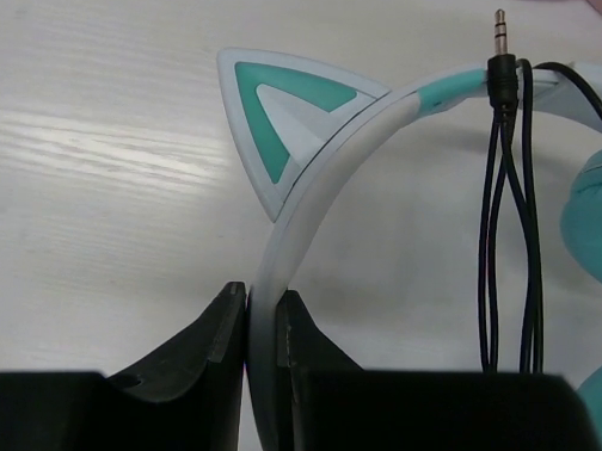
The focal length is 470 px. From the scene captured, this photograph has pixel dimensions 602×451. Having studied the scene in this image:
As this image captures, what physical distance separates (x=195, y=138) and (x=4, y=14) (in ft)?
0.357

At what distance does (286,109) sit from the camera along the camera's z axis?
13.6 centimetres

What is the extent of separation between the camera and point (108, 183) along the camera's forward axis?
0.779 ft

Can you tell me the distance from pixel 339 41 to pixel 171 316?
17.2 cm

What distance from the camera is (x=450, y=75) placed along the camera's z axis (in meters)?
0.143

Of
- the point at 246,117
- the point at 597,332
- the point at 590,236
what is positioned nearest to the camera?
the point at 246,117

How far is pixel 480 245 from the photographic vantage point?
9.28 inches

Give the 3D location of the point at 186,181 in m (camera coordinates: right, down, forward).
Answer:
(-0.060, -0.023, 0.244)

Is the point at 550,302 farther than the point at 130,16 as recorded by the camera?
Yes

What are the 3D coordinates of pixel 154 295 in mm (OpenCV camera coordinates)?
(-78, 37, 245)

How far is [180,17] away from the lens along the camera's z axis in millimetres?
239

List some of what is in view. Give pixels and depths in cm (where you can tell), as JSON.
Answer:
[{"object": "teal cat ear", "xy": [283, 115], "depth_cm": 13.6}, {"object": "thin black cable", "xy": [533, 240]}, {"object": "pale headband", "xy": [333, 174], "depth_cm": 13.2}]

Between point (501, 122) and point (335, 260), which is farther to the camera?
point (335, 260)

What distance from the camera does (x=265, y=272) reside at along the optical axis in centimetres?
12.8

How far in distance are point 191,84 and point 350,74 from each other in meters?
0.127

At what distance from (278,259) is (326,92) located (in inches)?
1.99

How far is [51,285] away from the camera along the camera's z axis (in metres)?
0.236

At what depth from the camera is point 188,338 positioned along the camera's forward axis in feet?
0.321
